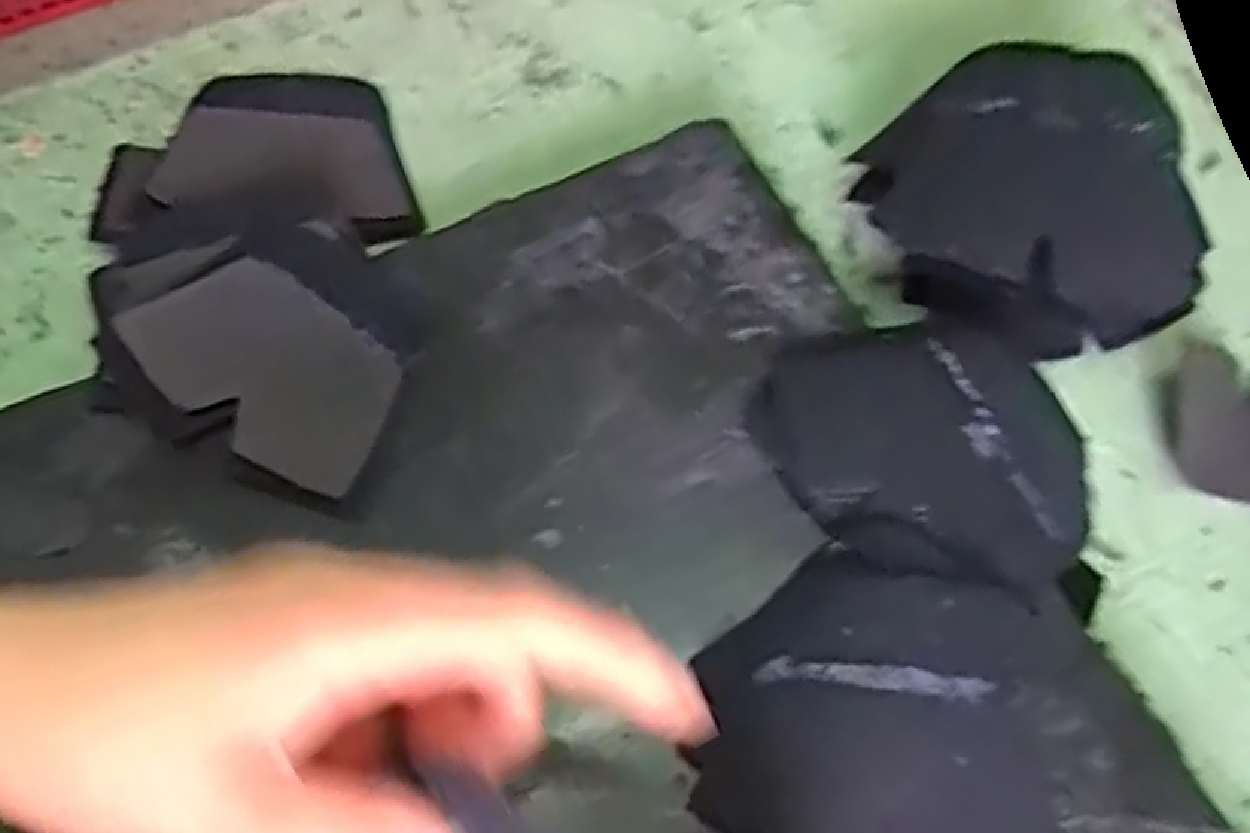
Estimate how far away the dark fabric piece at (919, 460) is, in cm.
33.4
